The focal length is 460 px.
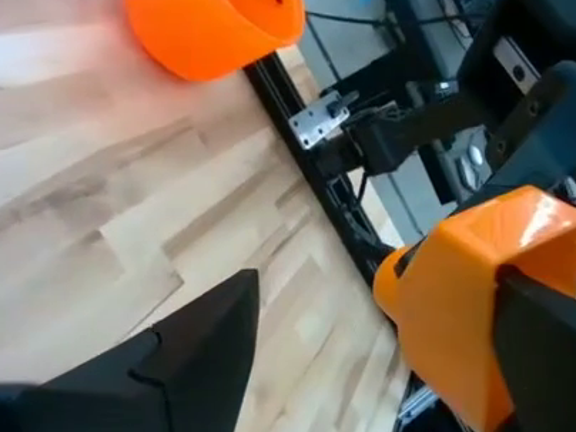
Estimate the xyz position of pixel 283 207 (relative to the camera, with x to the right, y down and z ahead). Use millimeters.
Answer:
(-5, -12, 620)

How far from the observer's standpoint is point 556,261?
102 millimetres

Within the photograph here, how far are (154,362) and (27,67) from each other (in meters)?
0.42

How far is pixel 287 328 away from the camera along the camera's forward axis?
552mm

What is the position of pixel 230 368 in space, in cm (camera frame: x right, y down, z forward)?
(-1.0, 2.8, 8.6)

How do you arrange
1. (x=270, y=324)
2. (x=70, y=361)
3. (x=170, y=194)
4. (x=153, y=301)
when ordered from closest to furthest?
(x=70, y=361) < (x=153, y=301) < (x=170, y=194) < (x=270, y=324)

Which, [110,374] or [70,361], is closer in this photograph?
[110,374]

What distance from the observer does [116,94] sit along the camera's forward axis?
468 mm

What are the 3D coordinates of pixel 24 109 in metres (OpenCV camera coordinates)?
(-0.215, -0.088, 0.395)

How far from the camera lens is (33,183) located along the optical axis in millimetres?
382

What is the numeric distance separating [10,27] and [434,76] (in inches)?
31.92

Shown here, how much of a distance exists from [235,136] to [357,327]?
0.32m

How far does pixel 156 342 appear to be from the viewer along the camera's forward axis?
2.82 inches

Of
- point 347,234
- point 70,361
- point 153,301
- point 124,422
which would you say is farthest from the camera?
point 347,234

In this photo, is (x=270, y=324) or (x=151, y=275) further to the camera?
(x=270, y=324)

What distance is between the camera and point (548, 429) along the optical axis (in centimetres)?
7.7

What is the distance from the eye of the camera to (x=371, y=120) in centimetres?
57.7

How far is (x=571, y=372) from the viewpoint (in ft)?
0.23

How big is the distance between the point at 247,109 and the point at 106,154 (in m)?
0.23

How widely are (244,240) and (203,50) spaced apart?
0.699ft

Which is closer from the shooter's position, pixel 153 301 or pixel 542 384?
pixel 542 384

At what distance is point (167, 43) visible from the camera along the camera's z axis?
49.2cm

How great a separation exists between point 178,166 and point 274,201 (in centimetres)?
15.0
